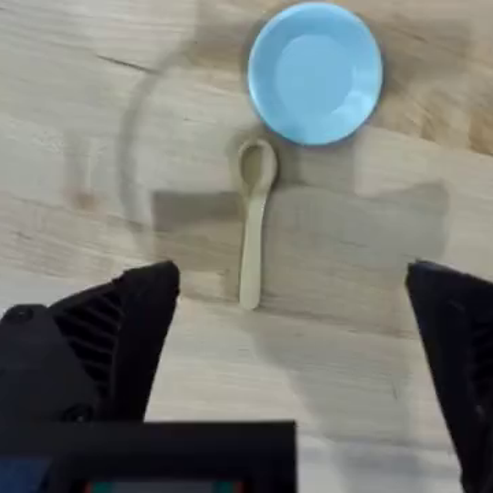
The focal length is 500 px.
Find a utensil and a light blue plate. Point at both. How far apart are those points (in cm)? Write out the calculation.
Utensil: pixel (256, 170), depth ≈ 31.2 cm
Light blue plate: pixel (314, 56), depth ≈ 29.3 cm
Offset in the image plane ≈ 7.3 cm
Depth offset = 31.2 - 29.3 = 1.9 cm
Distance = sqrt(offset in the image plane^2 + depth offset^2) = sqrt(7.3^2 + 1.9^2) = 7.5 cm
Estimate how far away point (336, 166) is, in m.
0.318
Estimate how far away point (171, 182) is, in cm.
30.9
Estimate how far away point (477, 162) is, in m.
0.328
